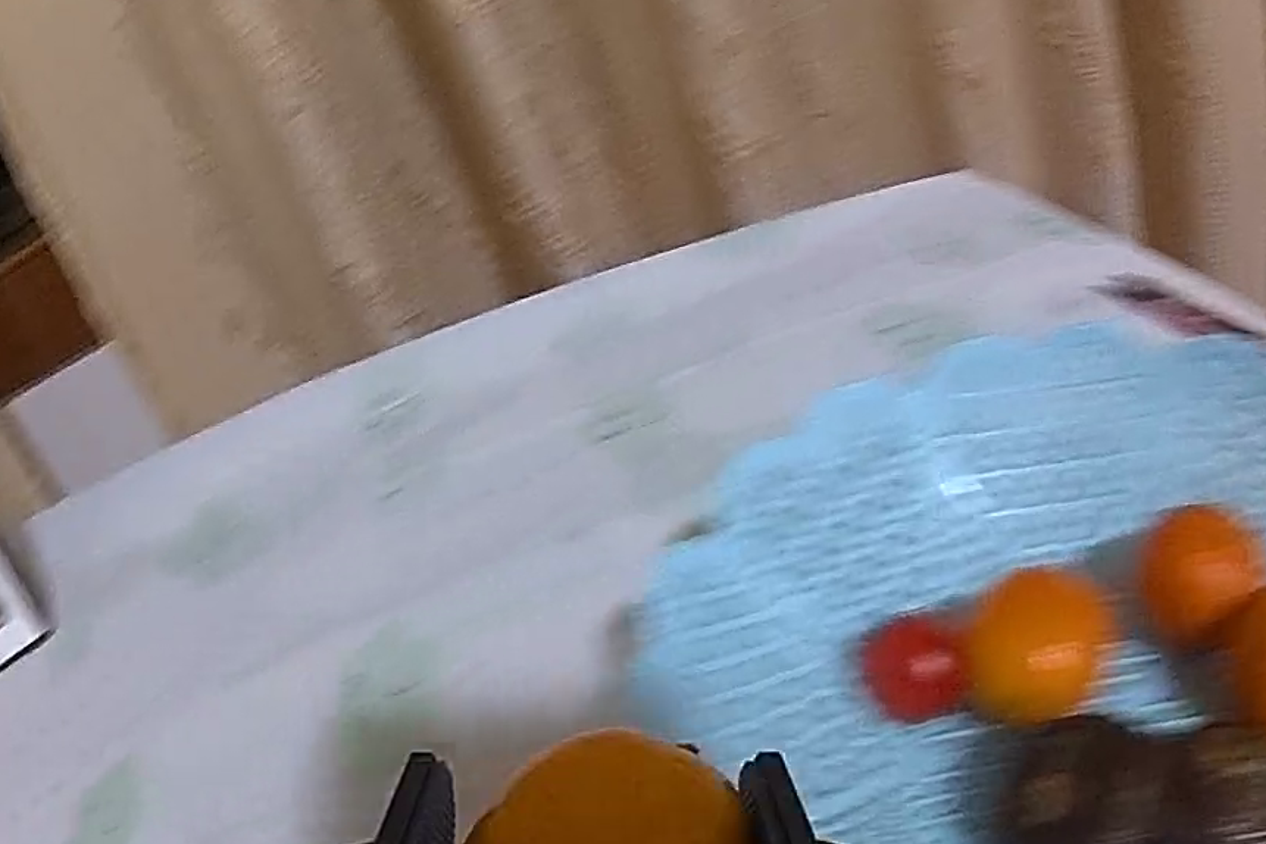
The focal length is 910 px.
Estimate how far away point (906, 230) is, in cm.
45.6
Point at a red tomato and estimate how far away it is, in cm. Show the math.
Location: (910, 660)
Endpoints: (904, 616), (921, 721)
Apparent span = √((921 - 904)² + (721 - 616)²) = 106 px
Physical span ≈ 2.6 cm
Distance = focal length · physical span / apparent span = 910 · 2.6 / 106 = 22.3 cm
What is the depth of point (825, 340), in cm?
38.8
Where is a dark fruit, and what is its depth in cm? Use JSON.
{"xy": [1238, 807], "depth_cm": 14.4}
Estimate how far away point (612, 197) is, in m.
0.730
